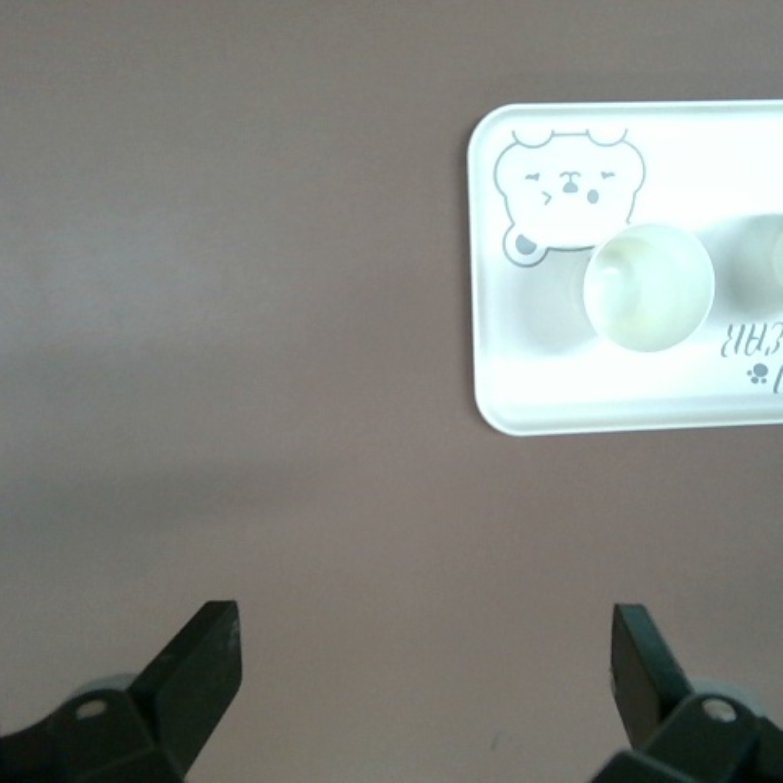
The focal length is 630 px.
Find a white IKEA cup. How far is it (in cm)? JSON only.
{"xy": [650, 273], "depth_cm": 44.1}
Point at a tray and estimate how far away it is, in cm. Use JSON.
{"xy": [723, 170], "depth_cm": 43.1}
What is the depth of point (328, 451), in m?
0.455
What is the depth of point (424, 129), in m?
0.420
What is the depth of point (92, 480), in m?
0.450
